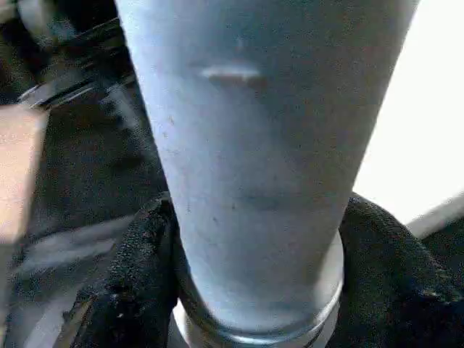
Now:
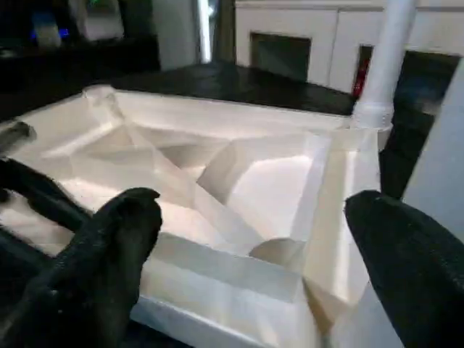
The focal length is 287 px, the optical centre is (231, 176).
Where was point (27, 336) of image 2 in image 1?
on the gripper
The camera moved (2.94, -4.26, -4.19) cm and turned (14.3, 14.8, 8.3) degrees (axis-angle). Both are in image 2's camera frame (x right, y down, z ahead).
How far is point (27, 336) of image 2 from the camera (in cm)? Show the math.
Same point in image 1: it moves with the camera, so can't triangulate
Estimated depth ≈ 4.6 cm
